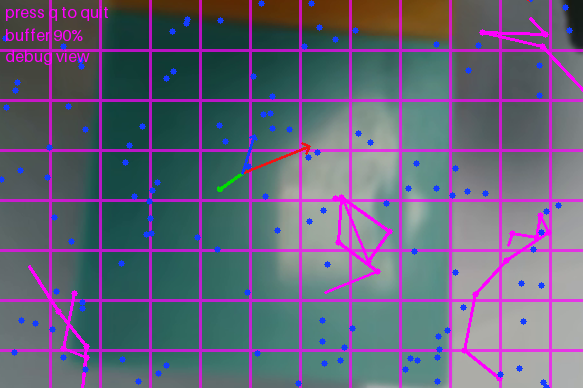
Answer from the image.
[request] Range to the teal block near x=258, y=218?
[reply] 9.3 centimeters
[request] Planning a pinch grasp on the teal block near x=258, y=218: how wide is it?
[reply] 4.3 centimeters
